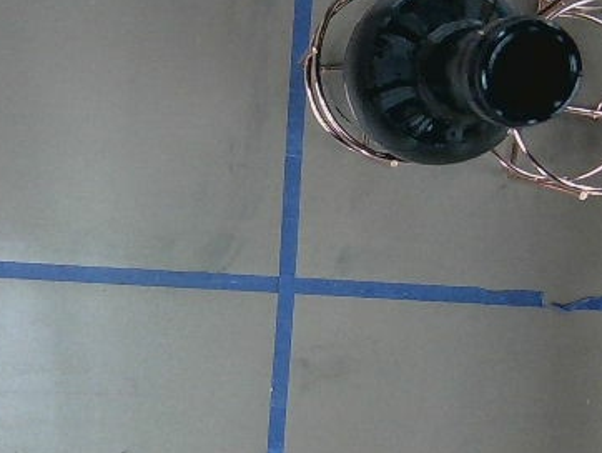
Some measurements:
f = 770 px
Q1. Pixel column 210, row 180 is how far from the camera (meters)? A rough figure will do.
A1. 0.45 m.

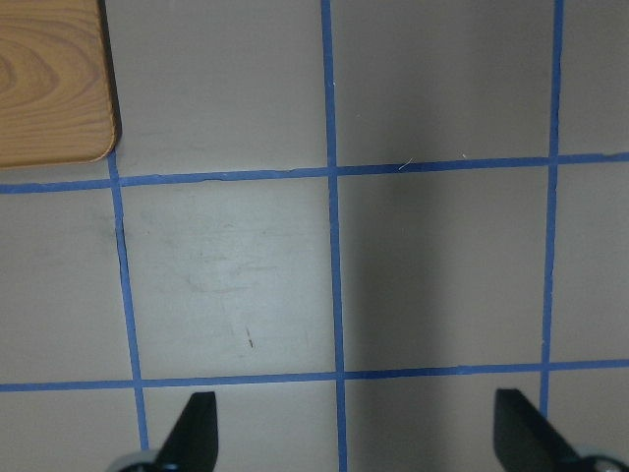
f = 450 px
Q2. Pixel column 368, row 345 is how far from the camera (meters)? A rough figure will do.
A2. 0.53 m.

